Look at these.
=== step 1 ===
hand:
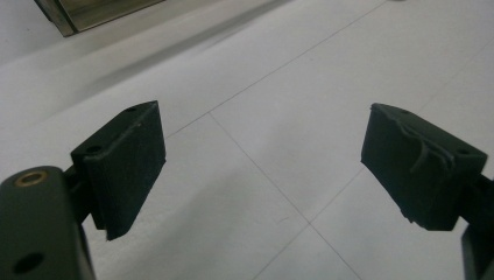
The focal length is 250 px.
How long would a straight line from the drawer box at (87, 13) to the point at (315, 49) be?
About 160 millimetres.

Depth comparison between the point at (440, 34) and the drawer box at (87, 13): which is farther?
The point at (440, 34).

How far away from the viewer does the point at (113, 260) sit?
About 125 millimetres.

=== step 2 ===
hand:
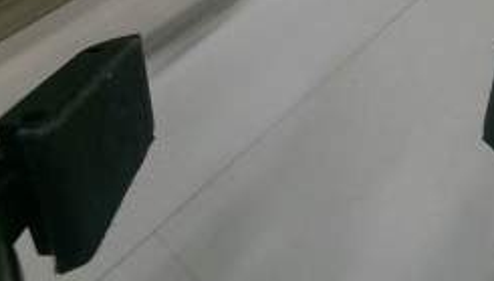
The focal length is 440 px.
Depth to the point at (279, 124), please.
About 169 millimetres.

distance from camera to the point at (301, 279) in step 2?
About 148 millimetres.

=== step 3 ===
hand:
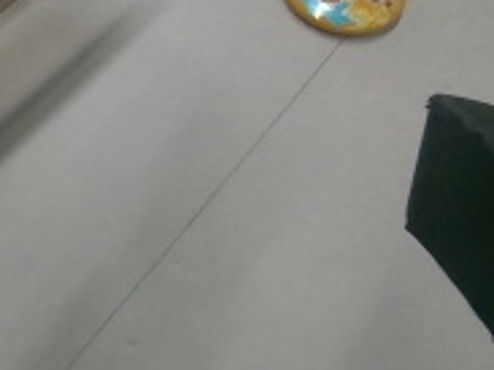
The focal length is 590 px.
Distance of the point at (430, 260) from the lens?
About 178 millimetres.

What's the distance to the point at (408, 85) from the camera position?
About 207 millimetres.

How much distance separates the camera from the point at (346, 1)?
About 210 millimetres.

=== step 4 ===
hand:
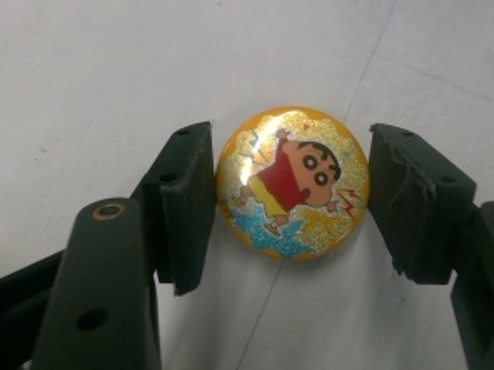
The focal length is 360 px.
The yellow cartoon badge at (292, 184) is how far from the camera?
About 91 millimetres.

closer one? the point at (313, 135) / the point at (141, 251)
The point at (141, 251).

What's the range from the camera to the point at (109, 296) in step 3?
About 154 millimetres.

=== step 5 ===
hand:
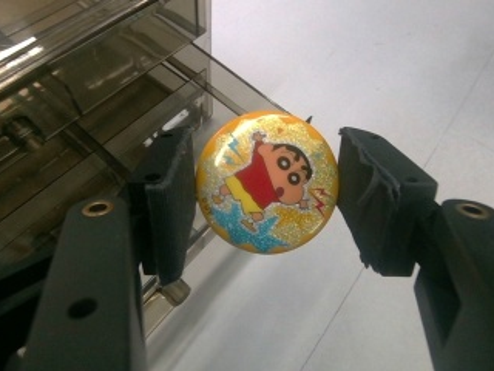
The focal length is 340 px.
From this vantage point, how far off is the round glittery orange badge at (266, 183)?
About 92 millimetres.

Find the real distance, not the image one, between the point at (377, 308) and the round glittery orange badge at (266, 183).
About 132 millimetres.

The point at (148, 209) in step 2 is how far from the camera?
About 160 millimetres.

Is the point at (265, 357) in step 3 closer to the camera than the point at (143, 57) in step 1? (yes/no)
Yes.

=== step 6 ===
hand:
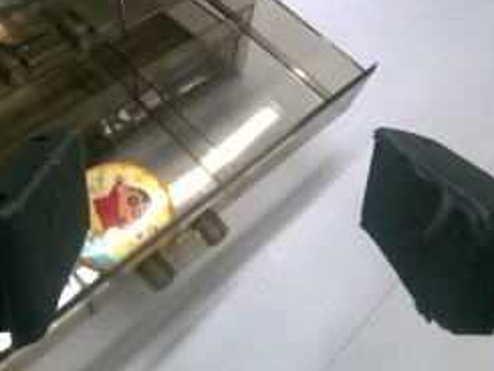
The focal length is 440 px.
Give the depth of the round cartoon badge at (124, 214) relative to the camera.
About 168 millimetres.

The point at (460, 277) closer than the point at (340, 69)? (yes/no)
Yes.

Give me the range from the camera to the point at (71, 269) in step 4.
About 61 millimetres.

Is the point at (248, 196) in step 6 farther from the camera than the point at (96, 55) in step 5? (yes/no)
Yes.

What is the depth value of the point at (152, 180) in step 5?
About 76 millimetres.

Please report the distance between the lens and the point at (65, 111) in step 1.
About 163 millimetres.

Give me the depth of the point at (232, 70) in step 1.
About 189 millimetres.

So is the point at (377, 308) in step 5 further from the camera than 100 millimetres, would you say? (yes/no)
Yes.

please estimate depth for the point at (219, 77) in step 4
About 129 millimetres.

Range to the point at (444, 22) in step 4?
About 133 millimetres.

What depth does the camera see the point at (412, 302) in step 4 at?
About 107 millimetres.

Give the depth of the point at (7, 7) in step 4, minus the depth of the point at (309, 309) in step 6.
-55 millimetres.

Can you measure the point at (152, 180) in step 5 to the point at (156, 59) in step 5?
About 106 millimetres.

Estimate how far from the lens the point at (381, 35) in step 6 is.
About 305 millimetres.

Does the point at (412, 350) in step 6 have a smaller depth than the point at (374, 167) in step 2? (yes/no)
No.

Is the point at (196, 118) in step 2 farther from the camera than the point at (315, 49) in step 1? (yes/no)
No.

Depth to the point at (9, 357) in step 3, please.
About 142 millimetres.

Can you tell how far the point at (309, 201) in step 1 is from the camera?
About 147 millimetres.

